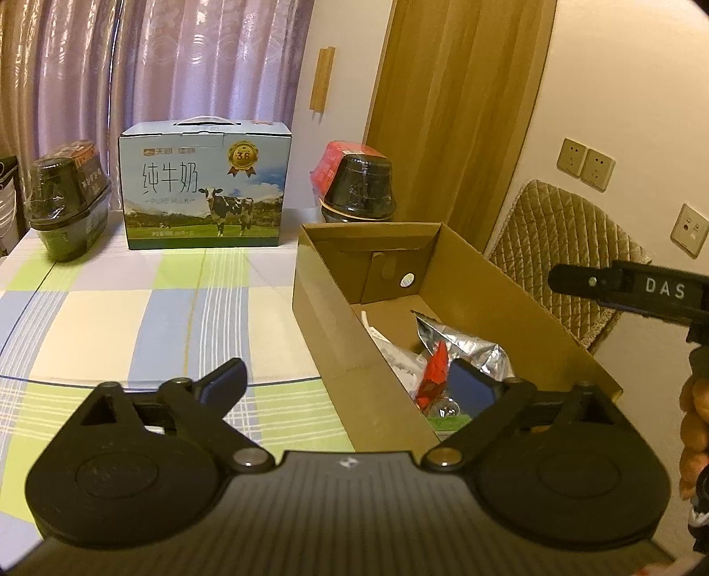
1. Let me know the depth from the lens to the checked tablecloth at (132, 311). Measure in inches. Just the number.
14.8
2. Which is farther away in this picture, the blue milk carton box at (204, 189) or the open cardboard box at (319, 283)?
blue milk carton box
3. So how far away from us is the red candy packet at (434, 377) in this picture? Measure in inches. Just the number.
11.4
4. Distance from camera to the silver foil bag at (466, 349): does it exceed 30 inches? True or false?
false
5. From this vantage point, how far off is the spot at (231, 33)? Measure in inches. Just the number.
39.7
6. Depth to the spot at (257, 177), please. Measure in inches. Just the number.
19.2
